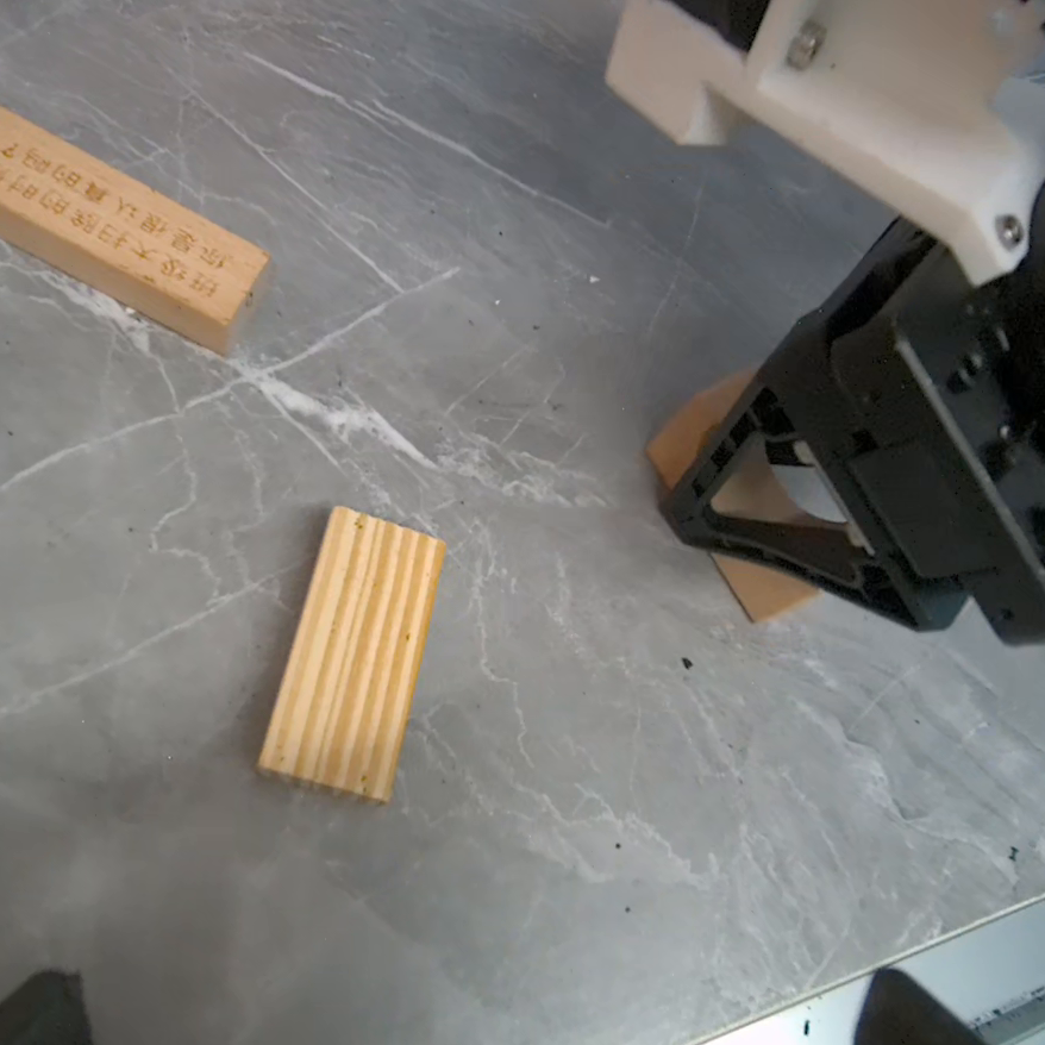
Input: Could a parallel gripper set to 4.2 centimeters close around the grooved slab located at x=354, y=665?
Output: Yes
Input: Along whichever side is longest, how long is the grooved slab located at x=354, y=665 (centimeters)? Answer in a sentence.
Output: The estimate for the length of the grooved slab located at x=354, y=665 is 5.9 centimeters.
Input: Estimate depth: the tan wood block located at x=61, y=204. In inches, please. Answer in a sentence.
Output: Looking through the camera, the tan wood block located at x=61, y=204 is about 7.8 inches away.
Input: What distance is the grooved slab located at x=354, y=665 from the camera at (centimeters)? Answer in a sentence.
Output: Measured from the camera, the grooved slab located at x=354, y=665 is 18.1 centimeters away.
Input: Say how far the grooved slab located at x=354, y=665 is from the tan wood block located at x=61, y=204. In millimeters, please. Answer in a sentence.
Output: The grooved slab located at x=354, y=665 and the tan wood block located at x=61, y=204 are 129 millimeters apart.
